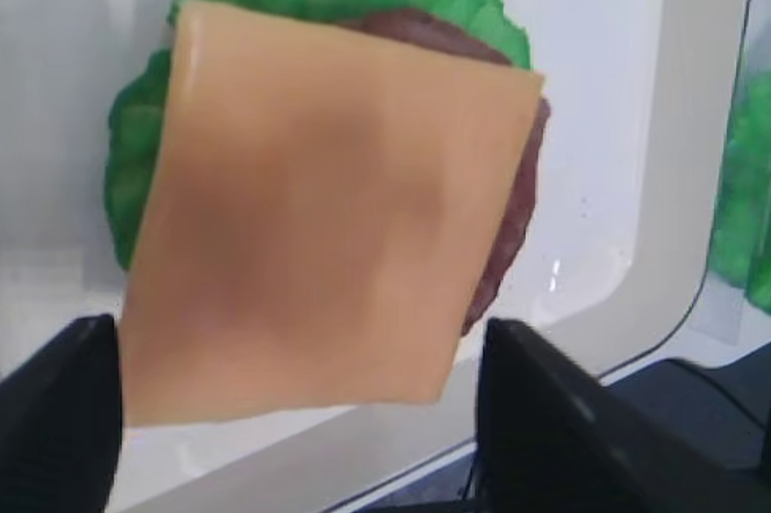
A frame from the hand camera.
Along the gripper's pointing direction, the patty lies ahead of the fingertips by 0.056 m.
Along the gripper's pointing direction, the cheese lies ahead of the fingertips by 0.038 m.
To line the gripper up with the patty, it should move 0.023 m right and 0.040 m up.
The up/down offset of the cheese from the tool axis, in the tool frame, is 0.017 m up.
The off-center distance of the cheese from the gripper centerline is 0.007 m right.
